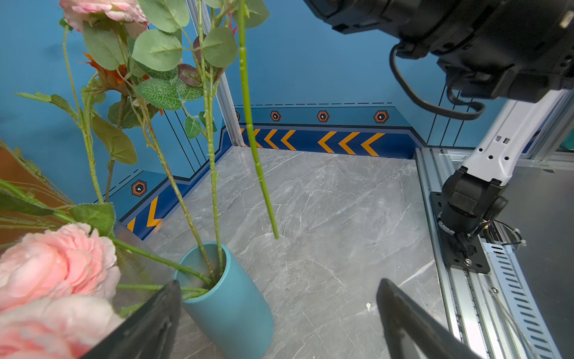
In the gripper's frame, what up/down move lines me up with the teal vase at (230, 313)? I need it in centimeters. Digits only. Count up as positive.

-16.5

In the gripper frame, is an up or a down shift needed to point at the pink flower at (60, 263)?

down

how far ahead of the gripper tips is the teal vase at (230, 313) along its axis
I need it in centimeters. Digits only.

9.0

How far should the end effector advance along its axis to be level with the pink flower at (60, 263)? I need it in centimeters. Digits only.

3.5

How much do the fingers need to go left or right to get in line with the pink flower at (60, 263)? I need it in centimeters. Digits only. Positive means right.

-14.4

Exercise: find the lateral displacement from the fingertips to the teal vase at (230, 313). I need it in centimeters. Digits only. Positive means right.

-5.9

